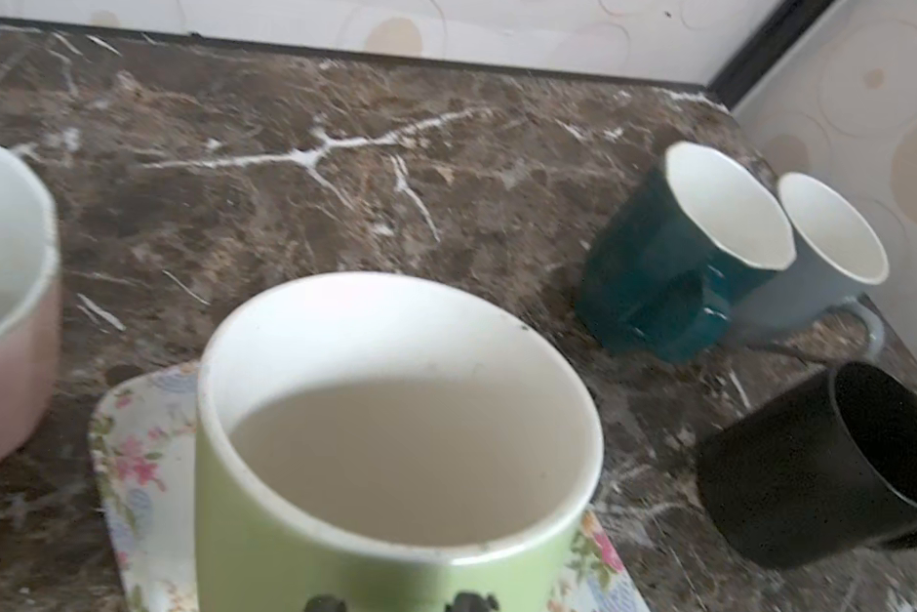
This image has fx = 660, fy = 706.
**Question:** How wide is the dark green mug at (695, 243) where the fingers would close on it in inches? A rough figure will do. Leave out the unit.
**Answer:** 3

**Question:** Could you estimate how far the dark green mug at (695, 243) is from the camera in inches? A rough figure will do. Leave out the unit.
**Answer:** 13

